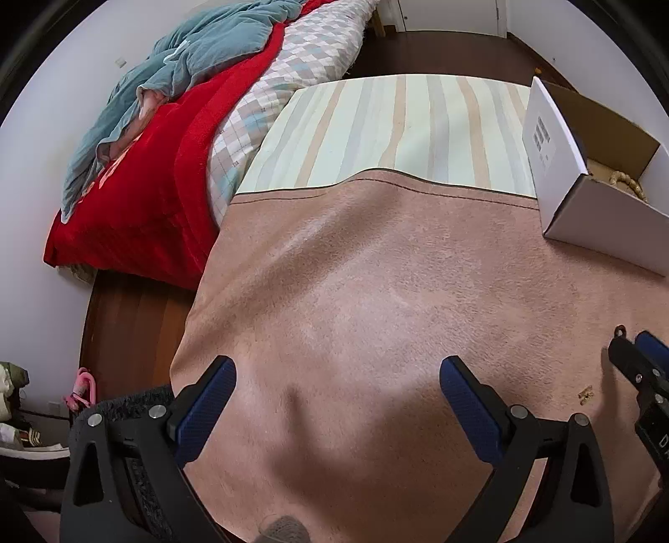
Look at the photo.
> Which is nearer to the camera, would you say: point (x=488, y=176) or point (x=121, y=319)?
point (x=488, y=176)
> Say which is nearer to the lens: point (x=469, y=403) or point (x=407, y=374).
point (x=469, y=403)
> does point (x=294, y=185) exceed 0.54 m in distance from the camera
nope
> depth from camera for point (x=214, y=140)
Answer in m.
about 0.235 m
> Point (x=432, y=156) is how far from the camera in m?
about 0.180 m
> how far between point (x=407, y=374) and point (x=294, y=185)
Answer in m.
about 0.181 m
